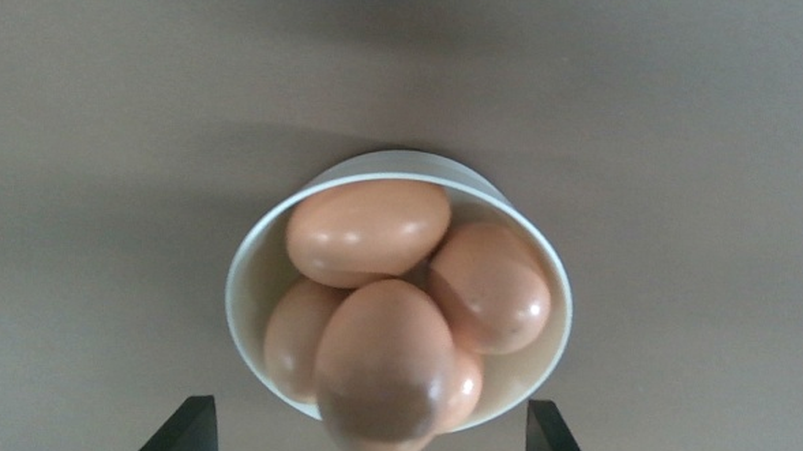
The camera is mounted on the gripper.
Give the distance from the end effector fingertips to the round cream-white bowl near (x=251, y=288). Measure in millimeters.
65 millimetres
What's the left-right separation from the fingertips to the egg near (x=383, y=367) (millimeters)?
right 2 millimetres
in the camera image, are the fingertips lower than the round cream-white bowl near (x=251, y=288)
yes
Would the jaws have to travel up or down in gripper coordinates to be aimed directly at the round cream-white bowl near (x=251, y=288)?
up
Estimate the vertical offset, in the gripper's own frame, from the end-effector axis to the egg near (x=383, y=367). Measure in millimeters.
up 14 millimetres
